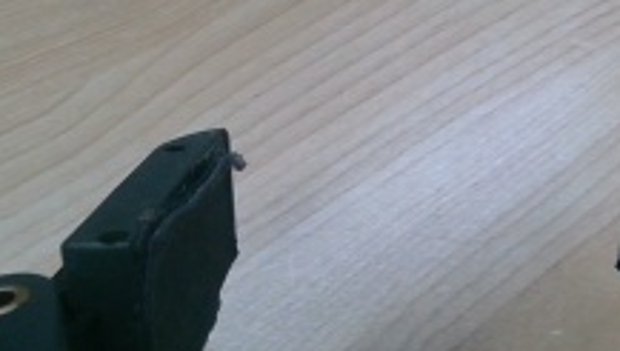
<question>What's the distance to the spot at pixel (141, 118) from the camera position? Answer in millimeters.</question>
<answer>Depth: 173 millimeters.</answer>
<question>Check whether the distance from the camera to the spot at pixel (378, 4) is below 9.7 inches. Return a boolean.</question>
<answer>true</answer>
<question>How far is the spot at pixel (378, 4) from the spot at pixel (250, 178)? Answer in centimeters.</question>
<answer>Close to 7.0 centimeters.</answer>
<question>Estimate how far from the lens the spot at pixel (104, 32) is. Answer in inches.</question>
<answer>Estimated at 7.6 inches.</answer>
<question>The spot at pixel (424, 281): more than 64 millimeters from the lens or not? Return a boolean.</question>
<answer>true</answer>
